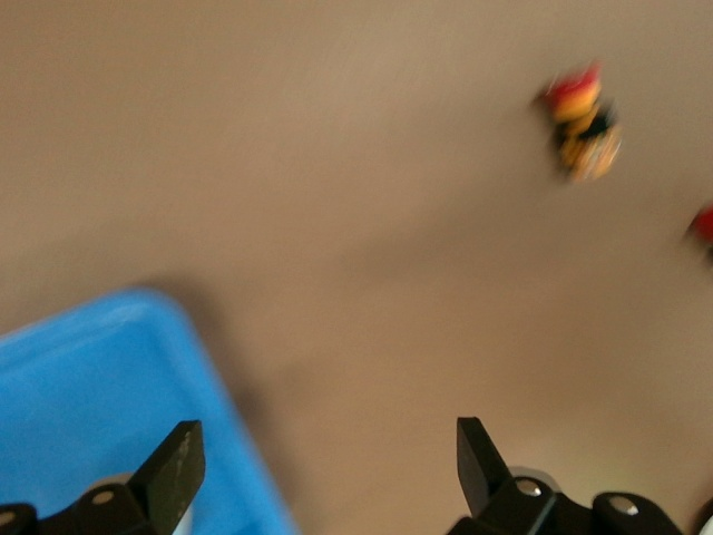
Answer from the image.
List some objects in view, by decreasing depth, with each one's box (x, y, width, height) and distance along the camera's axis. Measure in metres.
small toy figure: [543, 62, 78, 120], 0.340 m
blue plastic tray: [0, 290, 296, 245], 0.295 m

